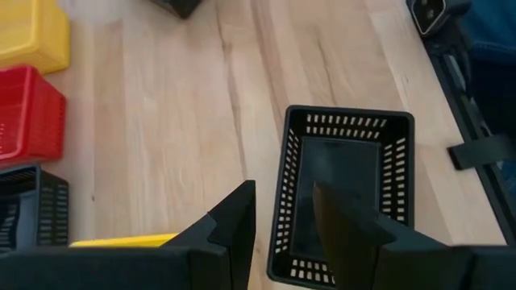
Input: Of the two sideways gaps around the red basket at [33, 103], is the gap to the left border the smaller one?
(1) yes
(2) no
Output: 1
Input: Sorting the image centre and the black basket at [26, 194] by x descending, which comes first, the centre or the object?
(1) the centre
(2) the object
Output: 1
